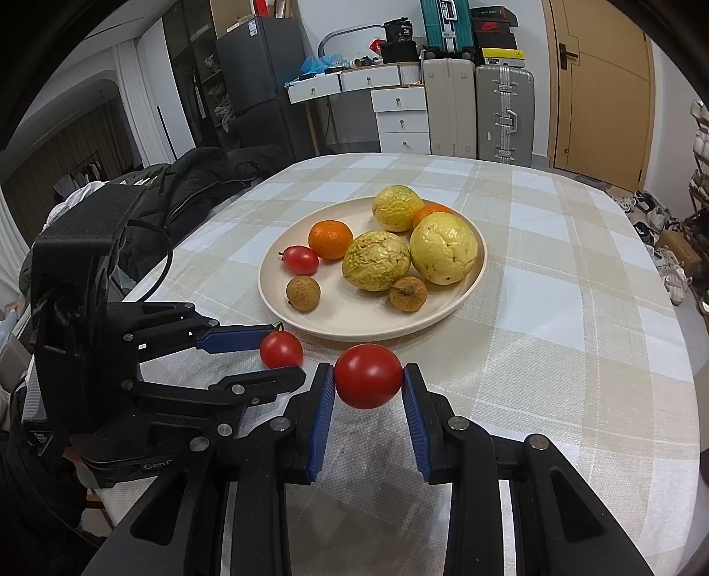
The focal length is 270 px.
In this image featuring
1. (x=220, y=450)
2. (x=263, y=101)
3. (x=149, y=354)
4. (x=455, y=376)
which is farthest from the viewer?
(x=263, y=101)

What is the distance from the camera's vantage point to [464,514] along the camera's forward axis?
0.141 ft

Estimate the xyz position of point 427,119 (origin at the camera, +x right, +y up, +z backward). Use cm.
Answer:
(49.2, 149.4, -176.5)

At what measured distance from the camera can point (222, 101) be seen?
2021 millimetres

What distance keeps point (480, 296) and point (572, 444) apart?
13.9 centimetres

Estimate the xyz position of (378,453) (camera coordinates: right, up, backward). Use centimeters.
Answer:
(0.7, -8.5, -14.1)

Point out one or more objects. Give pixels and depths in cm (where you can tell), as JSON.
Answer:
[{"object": "beige plate", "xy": [438, 301]}, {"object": "dark jacket", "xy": [200, 186], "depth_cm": 66.7}]

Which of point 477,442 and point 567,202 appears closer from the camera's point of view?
point 477,442

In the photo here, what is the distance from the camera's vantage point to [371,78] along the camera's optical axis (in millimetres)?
1537

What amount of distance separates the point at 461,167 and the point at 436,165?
4.8 cm

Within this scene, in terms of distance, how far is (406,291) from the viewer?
19.2 cm

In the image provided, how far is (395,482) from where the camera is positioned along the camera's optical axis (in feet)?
0.416

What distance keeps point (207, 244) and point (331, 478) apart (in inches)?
15.04

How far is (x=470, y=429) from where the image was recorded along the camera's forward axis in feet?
0.241

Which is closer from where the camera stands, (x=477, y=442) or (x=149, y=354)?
(x=477, y=442)

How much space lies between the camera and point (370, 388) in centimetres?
11.2

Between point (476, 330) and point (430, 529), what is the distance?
0.458ft

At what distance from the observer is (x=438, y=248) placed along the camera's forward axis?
0.612 ft
